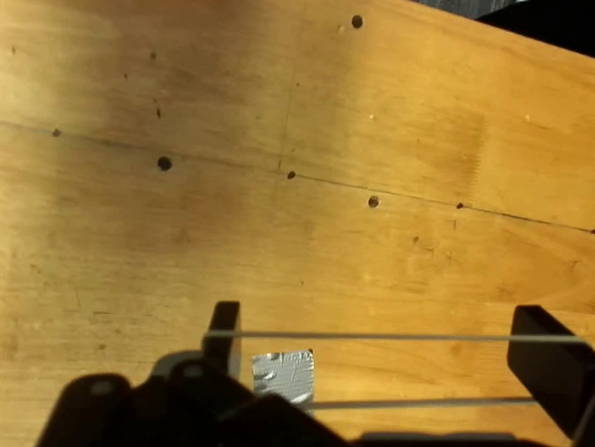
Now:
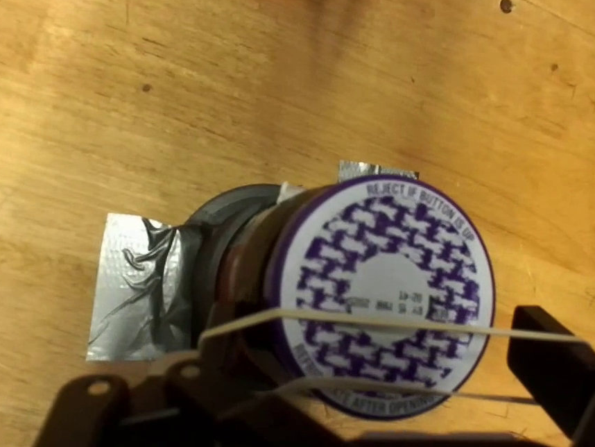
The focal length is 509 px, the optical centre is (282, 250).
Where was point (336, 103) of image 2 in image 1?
[244, 317]
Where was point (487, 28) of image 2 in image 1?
[359, 225]
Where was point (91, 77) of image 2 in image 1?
[60, 353]
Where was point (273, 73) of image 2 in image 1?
[193, 310]
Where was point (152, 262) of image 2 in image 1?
out of view
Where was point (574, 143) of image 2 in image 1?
[433, 292]
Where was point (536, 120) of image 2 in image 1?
[402, 284]
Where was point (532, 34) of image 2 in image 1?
[396, 218]
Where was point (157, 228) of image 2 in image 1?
hidden
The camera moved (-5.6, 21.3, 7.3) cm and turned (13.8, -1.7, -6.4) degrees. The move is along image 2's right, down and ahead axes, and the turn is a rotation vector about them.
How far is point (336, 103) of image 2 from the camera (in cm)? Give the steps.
In image 1: (244, 317)
Lens distortion: small
With the camera's turn undone = (244, 317) rotated by (-13.8, 1.7, 6.4) degrees = (242, 444)
Parallax in y = 444 - 103 = 341 px
Pixels from centre = 444 - 250 = 194 px
Depth = (focal length * move down - pixels from centre * move ahead) / parallax = (509 * 21.3 - 194 * 7.3) / 341 = (10841.7 - 1416.2) / 341 = 9425.5 / 341 = 27.6 cm
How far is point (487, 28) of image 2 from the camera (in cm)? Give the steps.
In image 1: (359, 225)
Lens distortion: small
With the camera's turn undone = (359, 225) rotated by (-13.8, 1.7, 6.4) degrees = (372, 359)
Parallax in y = 359 - 28 = 331 px
Pixels from centre = 359 - 250 = 109 px
Depth = (focal length * move down - pixels from centre * move ahead) / parallax = (509 * 21.3 - 109 * 7.3) / 331 = (10841.7 - 795.7) / 331 = 10046 / 331 = 30.4 cm
